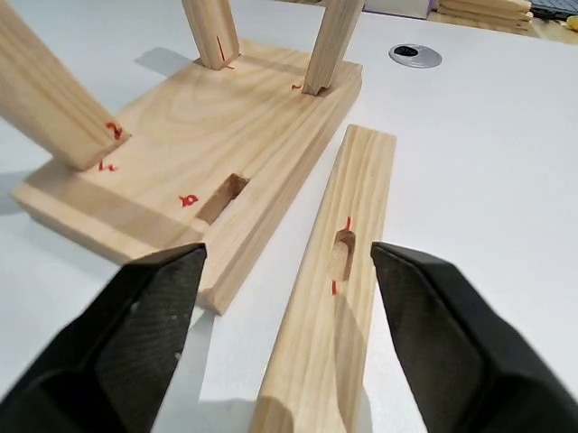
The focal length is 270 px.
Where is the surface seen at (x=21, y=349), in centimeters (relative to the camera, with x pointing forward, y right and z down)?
(13.1, -13.0, 5.7)

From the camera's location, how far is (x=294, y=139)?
0.182 m

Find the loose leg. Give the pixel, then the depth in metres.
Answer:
[337,271], 0.139 metres

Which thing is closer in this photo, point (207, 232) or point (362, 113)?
point (207, 232)

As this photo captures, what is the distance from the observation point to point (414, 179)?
20.0 centimetres

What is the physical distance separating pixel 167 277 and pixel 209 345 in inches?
2.88

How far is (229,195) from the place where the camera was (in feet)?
0.542

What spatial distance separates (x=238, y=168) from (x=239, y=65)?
0.128 metres

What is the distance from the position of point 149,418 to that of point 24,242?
0.538 ft

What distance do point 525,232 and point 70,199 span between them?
0.271 metres

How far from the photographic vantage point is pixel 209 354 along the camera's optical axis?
13.1 cm

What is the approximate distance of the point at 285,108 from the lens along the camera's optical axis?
0.202 meters

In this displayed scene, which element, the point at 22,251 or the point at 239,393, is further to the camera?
the point at 22,251

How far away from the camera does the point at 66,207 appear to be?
0.487 feet

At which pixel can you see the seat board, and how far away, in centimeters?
(171,172), 16.3 centimeters

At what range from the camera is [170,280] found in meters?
0.076

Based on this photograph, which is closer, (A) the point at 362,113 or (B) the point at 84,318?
(B) the point at 84,318

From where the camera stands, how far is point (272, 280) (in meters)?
0.153

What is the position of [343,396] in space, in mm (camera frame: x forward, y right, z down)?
(105, 21, 63)

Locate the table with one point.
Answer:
[507,153]
